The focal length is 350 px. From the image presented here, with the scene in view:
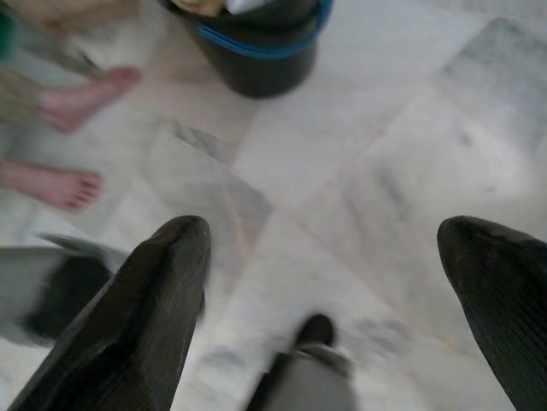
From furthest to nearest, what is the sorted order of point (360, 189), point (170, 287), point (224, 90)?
point (224, 90)
point (360, 189)
point (170, 287)

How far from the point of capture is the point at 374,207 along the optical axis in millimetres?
700

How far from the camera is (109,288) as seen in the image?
64 millimetres

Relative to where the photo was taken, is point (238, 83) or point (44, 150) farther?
point (44, 150)

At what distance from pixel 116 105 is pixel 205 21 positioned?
0.472 metres

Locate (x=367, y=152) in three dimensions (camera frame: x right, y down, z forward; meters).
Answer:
(0.210, -0.101, 0.721)

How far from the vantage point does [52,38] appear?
3.022ft

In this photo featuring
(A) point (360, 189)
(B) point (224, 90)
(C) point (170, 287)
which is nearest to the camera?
(C) point (170, 287)

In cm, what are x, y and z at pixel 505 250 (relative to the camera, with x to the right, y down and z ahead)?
(5.0, 1.0, 7.2)

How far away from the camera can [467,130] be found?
700 millimetres

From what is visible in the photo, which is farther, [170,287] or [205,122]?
[205,122]

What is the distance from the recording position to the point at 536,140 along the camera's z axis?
2.225 ft

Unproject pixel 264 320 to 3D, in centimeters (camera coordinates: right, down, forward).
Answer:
(-0.5, 23.9, 69.5)

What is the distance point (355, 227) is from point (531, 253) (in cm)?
64.4

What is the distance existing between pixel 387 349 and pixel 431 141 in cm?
42.1

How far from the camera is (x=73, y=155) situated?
878mm

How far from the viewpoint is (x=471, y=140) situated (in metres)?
0.697

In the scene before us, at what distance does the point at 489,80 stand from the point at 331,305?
56.5 centimetres

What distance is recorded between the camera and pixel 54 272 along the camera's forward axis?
0.951 ft

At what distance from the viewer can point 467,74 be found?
718 mm

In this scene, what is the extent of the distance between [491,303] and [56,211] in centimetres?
97.2

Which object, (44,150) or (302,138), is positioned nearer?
(302,138)

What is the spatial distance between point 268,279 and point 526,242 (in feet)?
2.147
